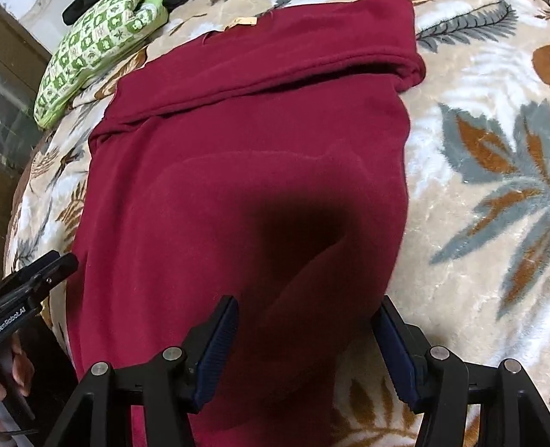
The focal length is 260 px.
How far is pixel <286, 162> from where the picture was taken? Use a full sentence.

The range from the camera to pixel <286, 162> is 14.4 centimeters.

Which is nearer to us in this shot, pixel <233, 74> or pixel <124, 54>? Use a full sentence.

Between pixel <233, 74> and pixel <124, 54>, the one closer to the camera is pixel <233, 74>.

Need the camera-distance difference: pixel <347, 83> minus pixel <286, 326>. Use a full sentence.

Taking pixel <286, 326> as the reference, pixel <347, 83> is farther away by 4.7 centimeters.

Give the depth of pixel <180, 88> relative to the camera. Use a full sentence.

Pixel <180, 88> is at a depth of 23.9 centimeters.

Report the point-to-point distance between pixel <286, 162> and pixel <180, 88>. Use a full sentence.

The 3D distance between pixel <286, 162> and pixel <180, 88> comes to 17.9 centimeters.

